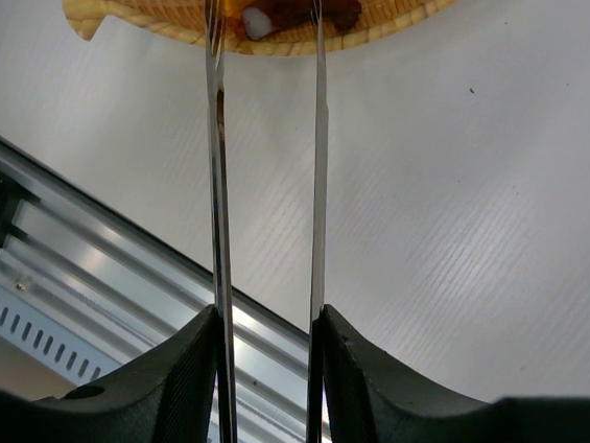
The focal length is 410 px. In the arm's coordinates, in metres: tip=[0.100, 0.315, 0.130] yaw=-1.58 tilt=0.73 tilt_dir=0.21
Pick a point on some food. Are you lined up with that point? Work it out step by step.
Food: at (265, 18)
Spot straight below the gripper: (306, 255)
Offset right in the image ≈ -0.018 m
Offset up in the image ≈ 0.129 m
Image right, in the arm's axes = (cos(yaw), sin(yaw)) = (cos(-1.58), sin(-1.58)) = (-0.009, -1.000)
Image up, in the arm's axes = (-sin(yaw), cos(yaw)) = (1.000, -0.009)
Move = offset right × image right + offset up × image up = -0.018 × (-0.009, -1.000) + 0.129 × (1.000, -0.009) = (0.129, 0.017) m
New position = tip + move = (0.100, 0.315) + (0.129, 0.017) = (0.229, 0.332) m
Distance to move = √(0.129² + 0.017²) = 0.130 m
Lined up (within 0.02 m)? 0.130 ≥ 0.02, so no
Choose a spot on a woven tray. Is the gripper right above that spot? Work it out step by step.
Woven tray: at (178, 20)
Spot straight below the gripper: (306, 255)
Offset right in the image ≈ -0.068 m
Offset up in the image ≈ 0.132 m
Image right, in the arm's axes = (cos(yaw), sin(yaw)) = (cos(-1.58), sin(-1.58)) = (-0.009, -1.000)
Image up, in the arm's axes = (-sin(yaw), cos(yaw)) = (1.000, -0.009)
Move = offset right × image right + offset up × image up = -0.068 × (-0.009, -1.000) + 0.132 × (1.000, -0.009) = (0.133, 0.067) m
New position = tip + move = (0.100, 0.315) + (0.133, 0.067) = (0.233, 0.382) m
Distance to move = √(0.133² + 0.067²) = 0.149 m
Lined up (within 0.02 m)? 0.149 ≥ 0.02, so no
